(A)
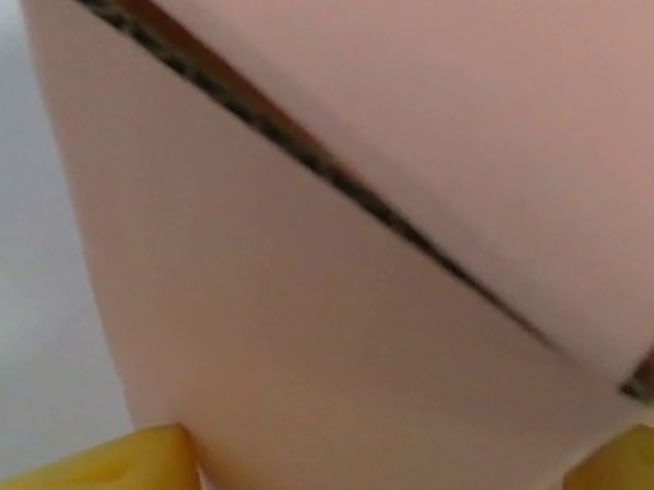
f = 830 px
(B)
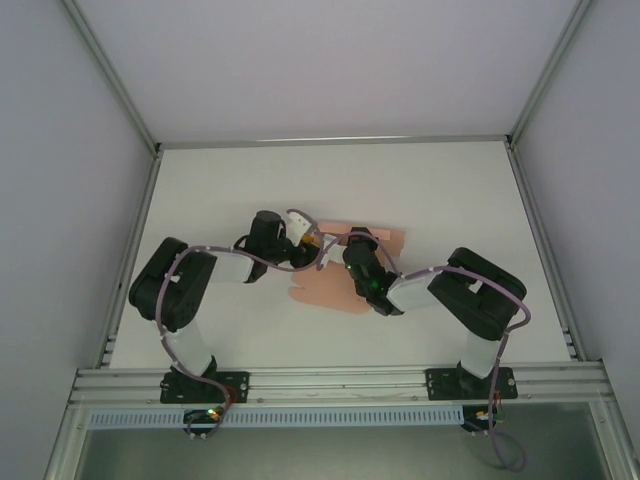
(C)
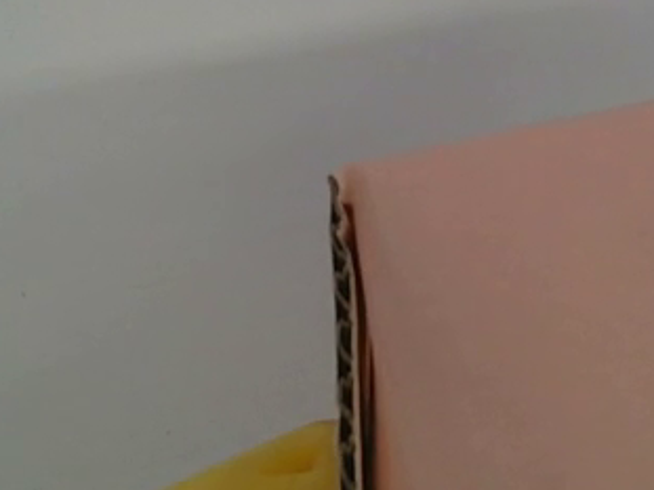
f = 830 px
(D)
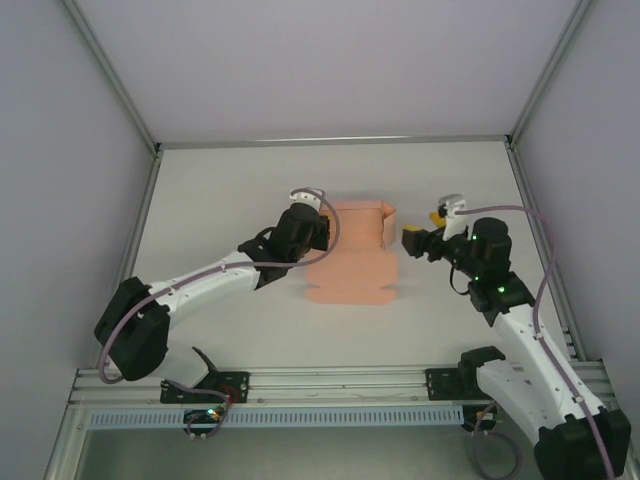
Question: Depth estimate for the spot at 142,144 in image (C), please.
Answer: 31.9 centimetres

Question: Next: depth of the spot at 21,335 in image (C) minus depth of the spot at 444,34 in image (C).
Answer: -8.1 centimetres

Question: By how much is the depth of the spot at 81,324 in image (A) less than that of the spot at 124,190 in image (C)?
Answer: 16.8 centimetres

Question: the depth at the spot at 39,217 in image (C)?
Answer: 30.0 centimetres

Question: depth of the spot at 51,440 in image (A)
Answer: 13.2 centimetres

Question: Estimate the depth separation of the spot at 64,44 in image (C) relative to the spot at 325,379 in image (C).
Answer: 5.6 centimetres

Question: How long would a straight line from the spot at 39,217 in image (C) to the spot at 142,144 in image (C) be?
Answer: 4.7 centimetres

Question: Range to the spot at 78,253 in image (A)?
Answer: 14.6 centimetres

